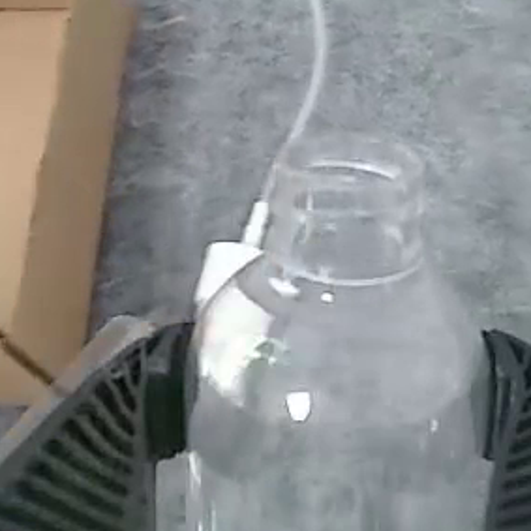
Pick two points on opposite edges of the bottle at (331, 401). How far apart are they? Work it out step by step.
Physical size ≈ 4.3 cm
Edge pixels: (188, 401), (475, 401)
Apparent size = 475 − 188 = 287 px
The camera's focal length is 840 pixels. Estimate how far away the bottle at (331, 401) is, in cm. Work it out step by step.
Distance = focal length × physical size ÷ apparent size = 840 × 4.3 ÷ 287 = 12.6 cm
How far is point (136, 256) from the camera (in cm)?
26.5
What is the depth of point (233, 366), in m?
0.127
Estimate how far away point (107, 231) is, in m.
0.271
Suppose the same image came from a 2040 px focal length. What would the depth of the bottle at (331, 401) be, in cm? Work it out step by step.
Distance = focal length × physical size ÷ apparent size = 2040 × 4.3 ÷ 287 = 30.6 cm
